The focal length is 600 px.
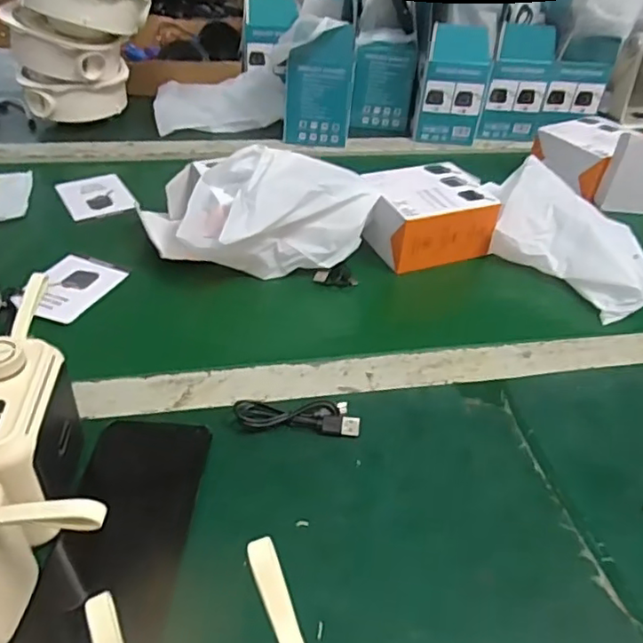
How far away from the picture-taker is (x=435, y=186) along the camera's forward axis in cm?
60.2

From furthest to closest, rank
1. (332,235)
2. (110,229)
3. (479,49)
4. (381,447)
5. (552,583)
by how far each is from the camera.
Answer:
(479,49)
(110,229)
(332,235)
(381,447)
(552,583)

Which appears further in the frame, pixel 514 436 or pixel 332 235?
pixel 332 235

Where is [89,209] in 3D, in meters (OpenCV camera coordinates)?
(-0.258, -0.125, 0.663)

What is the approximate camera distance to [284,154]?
1.795 feet

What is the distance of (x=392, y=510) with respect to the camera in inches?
14.90

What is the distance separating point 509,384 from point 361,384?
11.9 cm

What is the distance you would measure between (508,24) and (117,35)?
0.501 m

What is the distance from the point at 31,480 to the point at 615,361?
447 millimetres

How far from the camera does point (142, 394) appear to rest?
43.5 centimetres

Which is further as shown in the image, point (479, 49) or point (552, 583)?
point (479, 49)

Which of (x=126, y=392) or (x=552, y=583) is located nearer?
(x=552, y=583)

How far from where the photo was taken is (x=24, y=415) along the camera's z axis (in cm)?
30.7

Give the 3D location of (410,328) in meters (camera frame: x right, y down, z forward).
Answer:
(0.094, 0.007, 0.628)

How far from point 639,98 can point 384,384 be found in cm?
74.5

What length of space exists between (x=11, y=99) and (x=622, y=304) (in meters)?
0.848

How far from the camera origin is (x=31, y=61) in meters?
0.751

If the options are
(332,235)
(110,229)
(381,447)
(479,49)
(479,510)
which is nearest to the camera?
(479,510)

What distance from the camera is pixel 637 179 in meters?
0.715

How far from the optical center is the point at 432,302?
62.7cm

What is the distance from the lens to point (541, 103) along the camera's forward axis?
848 mm

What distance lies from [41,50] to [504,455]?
721 millimetres

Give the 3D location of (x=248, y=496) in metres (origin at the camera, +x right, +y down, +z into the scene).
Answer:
(-0.046, 0.109, 0.371)
